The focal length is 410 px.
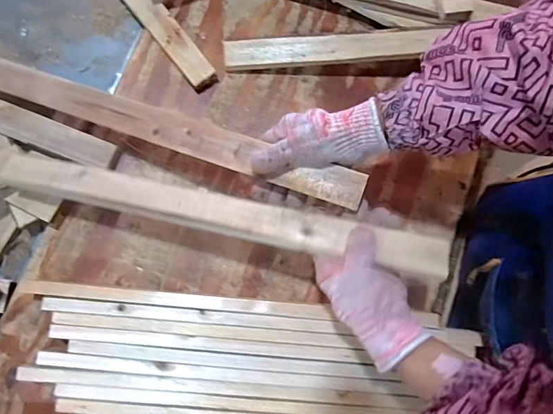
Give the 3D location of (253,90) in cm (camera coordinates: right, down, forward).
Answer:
(-3.3, -16.3, 56.6)

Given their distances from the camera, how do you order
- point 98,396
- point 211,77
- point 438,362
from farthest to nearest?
point 211,77 → point 98,396 → point 438,362

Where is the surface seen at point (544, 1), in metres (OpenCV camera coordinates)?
(0.243, -0.187, 0.379)

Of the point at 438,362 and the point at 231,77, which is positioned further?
the point at 231,77

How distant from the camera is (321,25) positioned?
58.6cm

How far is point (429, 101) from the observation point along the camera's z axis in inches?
14.44

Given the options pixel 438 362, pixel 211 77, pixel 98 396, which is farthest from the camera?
pixel 211 77

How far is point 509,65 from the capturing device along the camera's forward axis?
1.147ft

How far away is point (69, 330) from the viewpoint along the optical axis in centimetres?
46.0

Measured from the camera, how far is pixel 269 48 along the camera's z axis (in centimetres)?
55.2

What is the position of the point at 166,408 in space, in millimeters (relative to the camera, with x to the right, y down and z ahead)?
(-125, 228, 456)

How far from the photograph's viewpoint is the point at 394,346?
369 mm

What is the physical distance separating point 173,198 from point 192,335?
0.533ft

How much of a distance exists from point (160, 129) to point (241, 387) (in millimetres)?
313

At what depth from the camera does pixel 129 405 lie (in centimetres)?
45.2

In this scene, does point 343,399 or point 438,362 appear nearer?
point 438,362

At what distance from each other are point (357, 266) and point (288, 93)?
28.8cm

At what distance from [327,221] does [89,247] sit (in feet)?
1.004

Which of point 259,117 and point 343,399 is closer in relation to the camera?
point 343,399

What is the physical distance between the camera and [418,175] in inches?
21.45

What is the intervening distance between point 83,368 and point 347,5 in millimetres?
578

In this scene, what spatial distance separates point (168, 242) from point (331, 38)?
345 millimetres

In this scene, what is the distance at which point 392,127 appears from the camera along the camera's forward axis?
39.6 cm
